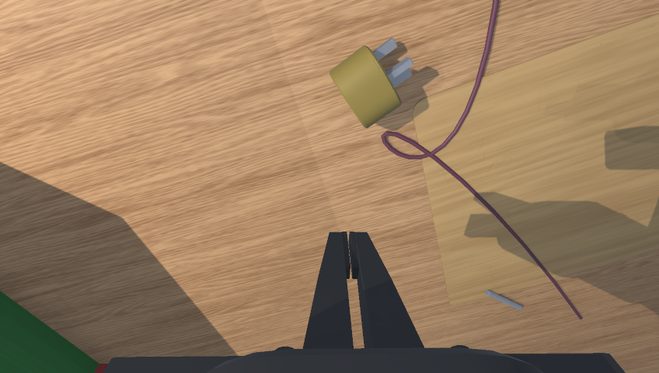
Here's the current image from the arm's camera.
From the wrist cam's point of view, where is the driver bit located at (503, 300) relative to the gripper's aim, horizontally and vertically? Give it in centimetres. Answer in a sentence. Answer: Move 20.6 cm right and 22.5 cm down.
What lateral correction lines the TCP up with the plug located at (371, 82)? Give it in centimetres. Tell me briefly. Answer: Just about 2.0 cm right.
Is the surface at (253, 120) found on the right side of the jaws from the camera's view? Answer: no
